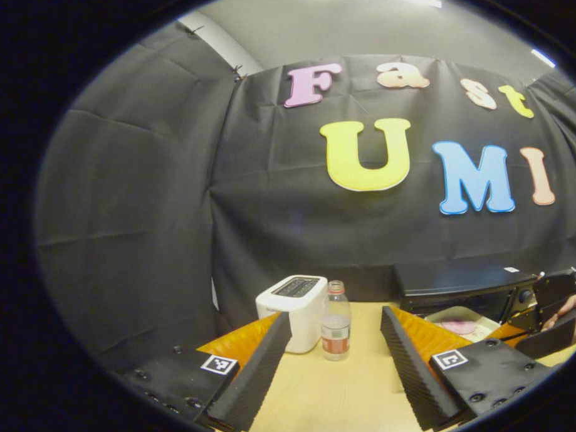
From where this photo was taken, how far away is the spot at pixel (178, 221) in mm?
654

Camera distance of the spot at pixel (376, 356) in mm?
337

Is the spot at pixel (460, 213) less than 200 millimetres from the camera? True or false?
false

